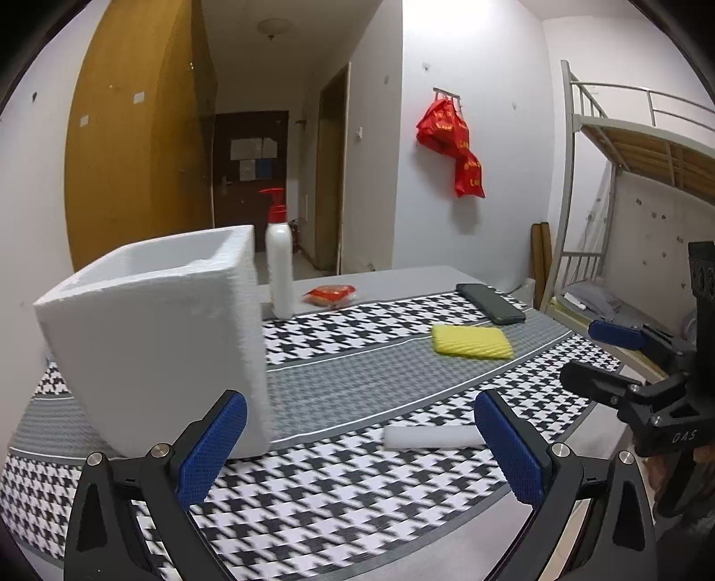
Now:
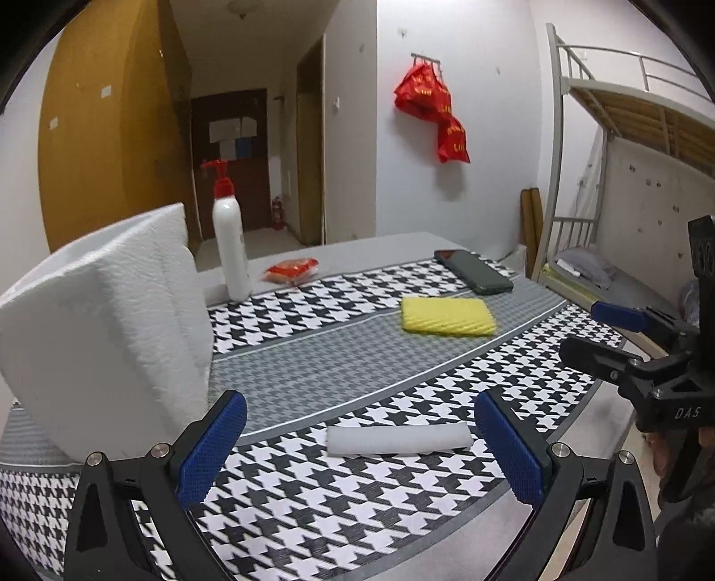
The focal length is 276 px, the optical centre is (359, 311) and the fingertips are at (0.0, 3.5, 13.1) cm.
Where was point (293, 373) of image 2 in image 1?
[345, 384]
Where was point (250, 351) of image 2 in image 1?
[303, 364]
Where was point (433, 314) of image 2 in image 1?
[459, 339]
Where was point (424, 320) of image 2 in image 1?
[452, 344]
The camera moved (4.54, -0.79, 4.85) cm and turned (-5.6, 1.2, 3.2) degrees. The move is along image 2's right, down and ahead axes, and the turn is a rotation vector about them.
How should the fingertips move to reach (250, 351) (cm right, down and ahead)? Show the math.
Same point in image 1: (303, 364)
Lens distortion: too large to triangulate
Depth by eye ≈ 28.1 cm
Right of the camera ≈ -11.8 cm
Down from the camera ≈ 4.4 cm
From the fingertips = (right, down, depth) - fingertips = (-11.8, 4.4, 28.1) - (0.0, 3.5, 13.1) = (-11.8, 0.9, 15.0) cm
Between the fingers? no
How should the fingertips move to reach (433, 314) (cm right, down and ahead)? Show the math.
Same point in image 1: (459, 339)
Lens distortion: too large to triangulate
Depth by eye ≈ 31.9 cm
Right of the camera ≈ 8.7 cm
Down from the camera ≈ 0.4 cm
From the fingertips = (right, down, depth) - fingertips = (8.7, 0.4, 31.9) - (0.0, 3.5, 13.1) = (8.7, -3.1, 18.8) cm
Between the fingers? no
